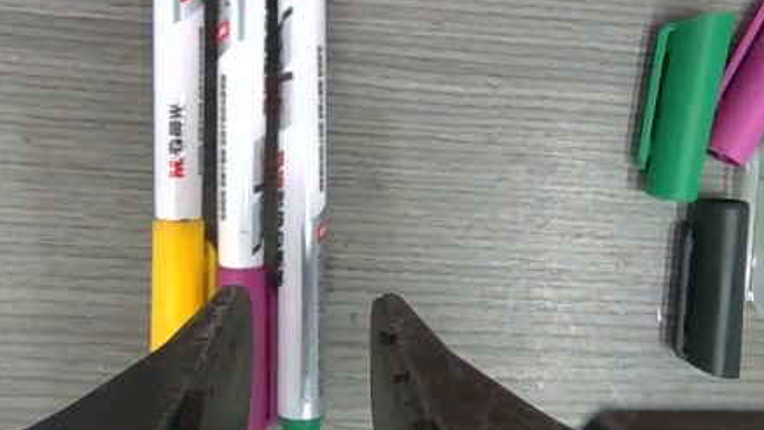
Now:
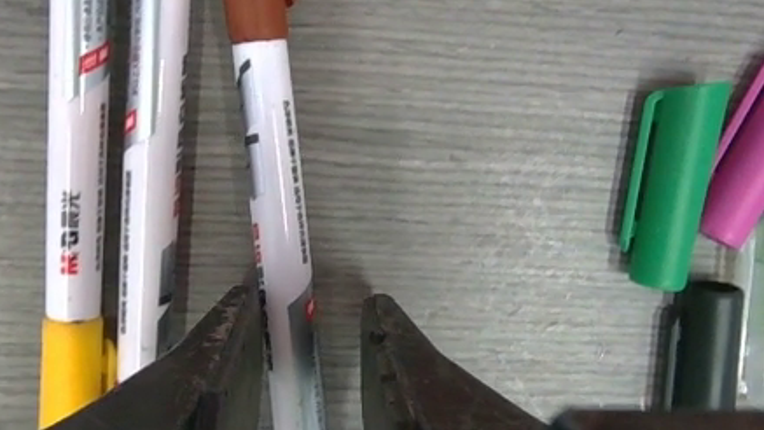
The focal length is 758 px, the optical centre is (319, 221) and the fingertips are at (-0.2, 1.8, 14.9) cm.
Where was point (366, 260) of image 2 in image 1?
[410, 175]
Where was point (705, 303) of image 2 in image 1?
[715, 219]
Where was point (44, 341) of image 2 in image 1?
[155, 238]
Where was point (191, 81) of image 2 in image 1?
[268, 14]
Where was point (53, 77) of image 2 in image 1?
[157, 3]
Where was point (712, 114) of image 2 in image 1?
[717, 45]
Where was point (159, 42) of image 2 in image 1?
out of view
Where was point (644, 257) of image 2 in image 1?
[659, 174]
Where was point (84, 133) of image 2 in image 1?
[186, 54]
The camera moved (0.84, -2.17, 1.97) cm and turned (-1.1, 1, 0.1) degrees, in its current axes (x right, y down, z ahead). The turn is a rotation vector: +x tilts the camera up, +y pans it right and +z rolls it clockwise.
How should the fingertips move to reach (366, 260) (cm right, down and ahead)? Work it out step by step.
In image 1: (410, 175)
Lens distortion: small
With the camera's turn undone = (410, 175) rotated by (1.1, -1, -0.1) degrees = (397, 160)
Shift in y = 160 - 260 = -100 px
Pixels from centre = 160 - 221 = -61 px
Depth = (focal length * move down - pixels from centre * move ahead) / shift = (758 * (-2.17) - (-61) * 1.97) / (-100) = (-1644.86 - (-120.17)) / (-100) = -1524.69 / (-100) = 15.2 cm
Right of the camera = (x - centre x) * depth / focal length = (366 - 319) * 15.2 / 758 = 0.9 cm
Down from the camera = (y - centre y) * depth / focal length = (260 - 221) * 15.2 / 758 = 0.8 cm
Offset = (right, down, depth) - fingertips = (0.9, 0.8, 15.2) - (-0.2, 1.8, 14.9) = (1.1, -1.0, 0.3) cm
If I closed now, would that point be between the fingertips? maybe
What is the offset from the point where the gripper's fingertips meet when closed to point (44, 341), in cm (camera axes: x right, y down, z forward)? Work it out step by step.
In image 1: (155, 238)
Lens distortion: small
With the camera's turn undone = (155, 238) rotated by (1.1, -1, -0.1) degrees = (141, 224)
Shift in y = 224 - 341 = -117 px
Pixels from centre = 224 - 221 = 3 px
Depth = (focal length * move down - pixels from centre * move ahead) / shift = (758 * (-2.17) - 3 * 1.97) / (-117) = (-1644.86 - 5.91) / (-117) = -1650.77 / (-117) = 14.1 cm
Right of the camera = (x - centre x) * depth / focal length = (44 - 319) * 14.1 / 758 = -5.1 cm
Down from the camera = (y - centre y) * depth / focal length = (341 - 221) * 14.1 / 758 = 2.2 cm
Offset = (right, down, depth) - fingertips = (-5.1, 2.2, 14.1) - (-0.2, 1.8, 14.9) = (-4.9, 0.4, -0.8) cm
If I closed now, would that point be between the fingertips? maybe
